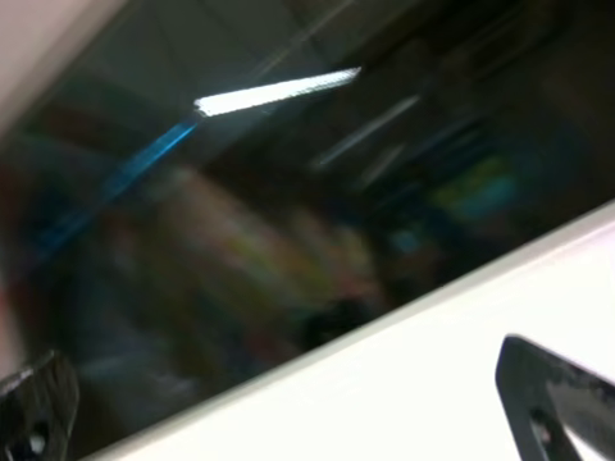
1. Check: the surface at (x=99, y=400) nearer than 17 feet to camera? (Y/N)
Y
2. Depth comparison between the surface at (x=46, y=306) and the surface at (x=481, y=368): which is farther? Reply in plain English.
Of the two, the surface at (x=46, y=306) and the surface at (x=481, y=368), the farther is the surface at (x=46, y=306).
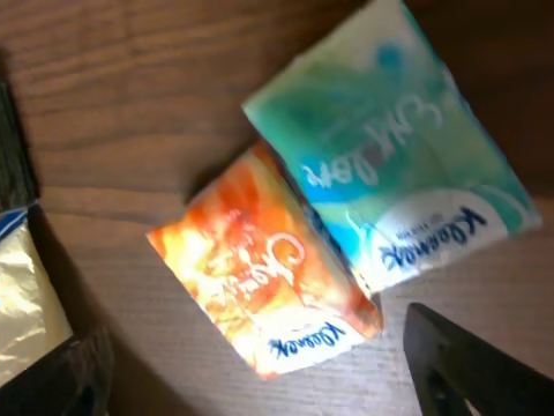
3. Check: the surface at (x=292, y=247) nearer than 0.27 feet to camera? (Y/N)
N
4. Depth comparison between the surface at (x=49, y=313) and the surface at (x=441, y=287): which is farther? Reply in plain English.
Of the two, the surface at (x=49, y=313) and the surface at (x=441, y=287), the farther is the surface at (x=49, y=313).
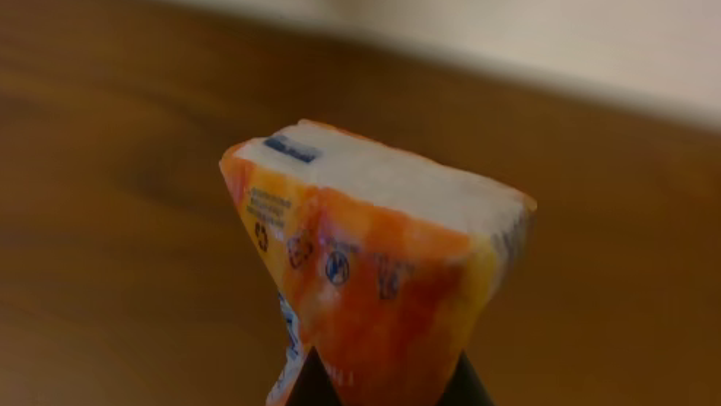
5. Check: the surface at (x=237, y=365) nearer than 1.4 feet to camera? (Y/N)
Y
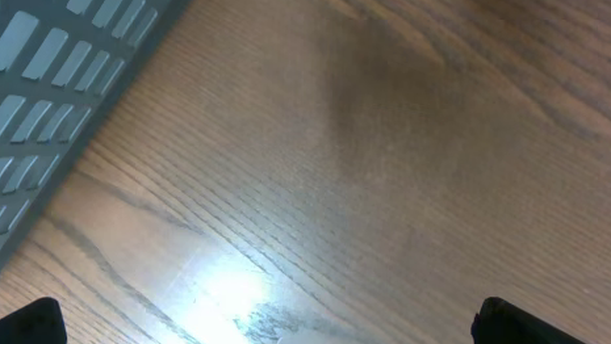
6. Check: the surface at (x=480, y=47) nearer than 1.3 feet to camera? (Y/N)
Y
